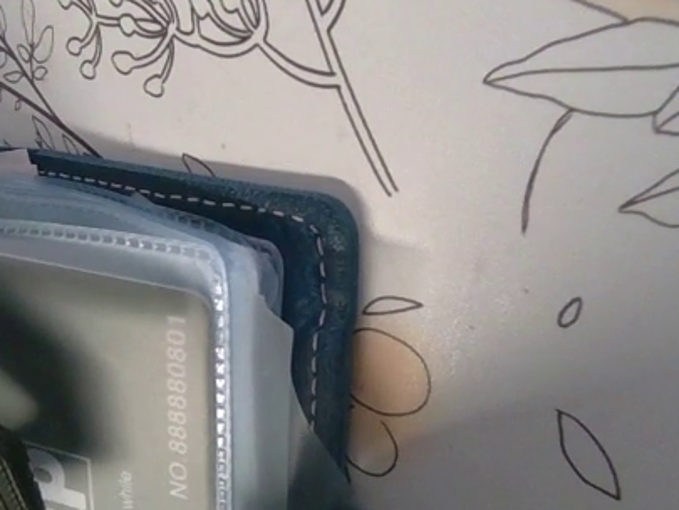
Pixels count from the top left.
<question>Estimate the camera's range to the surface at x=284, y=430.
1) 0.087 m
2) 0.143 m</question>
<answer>1</answer>
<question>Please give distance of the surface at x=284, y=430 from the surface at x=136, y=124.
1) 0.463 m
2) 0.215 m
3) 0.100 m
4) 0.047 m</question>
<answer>4</answer>
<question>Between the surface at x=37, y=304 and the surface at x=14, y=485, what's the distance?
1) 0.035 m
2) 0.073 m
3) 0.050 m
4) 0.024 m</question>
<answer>4</answer>
